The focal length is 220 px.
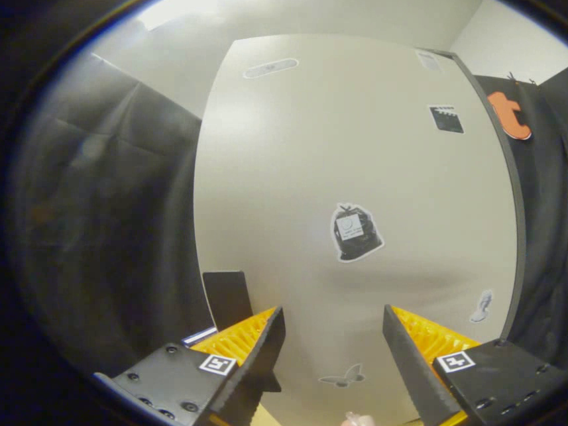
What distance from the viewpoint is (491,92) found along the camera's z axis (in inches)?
15.53

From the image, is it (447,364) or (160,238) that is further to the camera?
(160,238)

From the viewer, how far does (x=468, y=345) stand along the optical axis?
0.181 ft

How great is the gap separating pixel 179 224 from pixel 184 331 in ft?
1.54

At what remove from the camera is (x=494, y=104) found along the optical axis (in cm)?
39.7

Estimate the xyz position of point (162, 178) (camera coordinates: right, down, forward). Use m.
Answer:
(-0.485, -0.153, 0.742)

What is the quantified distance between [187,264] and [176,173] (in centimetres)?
41.3

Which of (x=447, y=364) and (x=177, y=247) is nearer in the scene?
(x=447, y=364)

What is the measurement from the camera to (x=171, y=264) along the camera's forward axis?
28.09 inches

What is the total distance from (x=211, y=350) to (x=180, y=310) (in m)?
0.76

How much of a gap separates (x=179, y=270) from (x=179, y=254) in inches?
2.70

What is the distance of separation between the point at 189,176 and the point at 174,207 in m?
0.19

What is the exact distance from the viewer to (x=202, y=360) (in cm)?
7.0

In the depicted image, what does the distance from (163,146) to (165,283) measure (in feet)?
1.91

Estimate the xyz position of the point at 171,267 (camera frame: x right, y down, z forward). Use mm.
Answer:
(-432, 218, 708)

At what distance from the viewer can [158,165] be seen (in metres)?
0.73

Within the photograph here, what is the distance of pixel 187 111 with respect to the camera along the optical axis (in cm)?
87.2

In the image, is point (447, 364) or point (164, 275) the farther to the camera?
point (164, 275)

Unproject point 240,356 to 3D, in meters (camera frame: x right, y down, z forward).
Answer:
(-0.027, 0.078, 0.083)

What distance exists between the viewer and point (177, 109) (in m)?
0.81

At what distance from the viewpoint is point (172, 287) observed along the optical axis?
0.68 m
